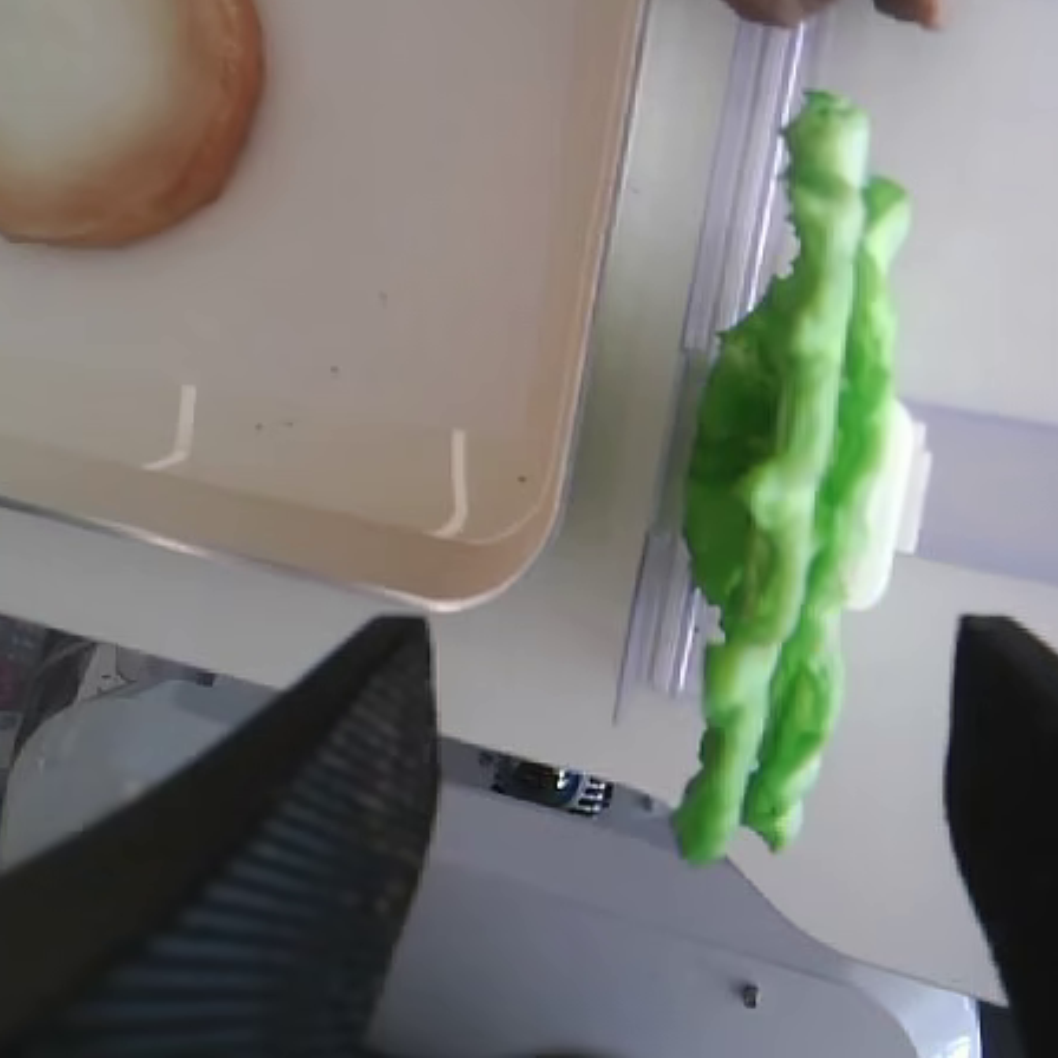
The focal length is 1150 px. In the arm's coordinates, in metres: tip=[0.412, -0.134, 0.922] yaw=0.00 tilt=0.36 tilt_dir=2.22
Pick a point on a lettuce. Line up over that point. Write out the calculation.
Lettuce: at (797, 518)
Where the gripper would land: (724, 644)
Error right in the picture ≈ 0.009 m
Error up in the picture ≈ 0.016 m
Picture right, in the arm's axes = (cos(yaw), sin(yaw)) = (cos(0.00), sin(0.00)) = (1.000, 0.000)
Picture up, in the arm's axes = (-sin(yaw), cos(yaw)) = (0.000, 1.000)
Move = error right × picture right + error up × picture up = 0.009 × (1.000, 0.000) + 0.016 × (0.000, 1.000) = (0.009, 0.016) m
Target = tip + move = (0.412, -0.134) + (0.009, 0.016) = (0.421, -0.118) m
Distance to move = √(0.009² + 0.016²) = 0.018 m
Lined up before moving (within 0.02 m)? 0.018 < 0.02, so yes
